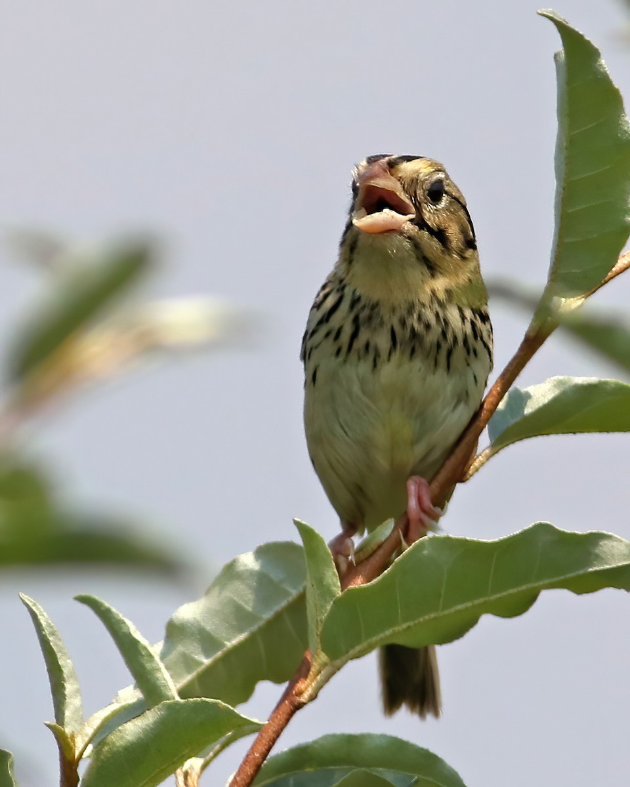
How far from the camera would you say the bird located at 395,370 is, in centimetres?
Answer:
I'd say 41.9 cm.
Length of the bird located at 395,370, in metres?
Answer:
Roughly 0.134 m at its longest.
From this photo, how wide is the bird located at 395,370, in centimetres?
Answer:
Just about 4.5 cm.
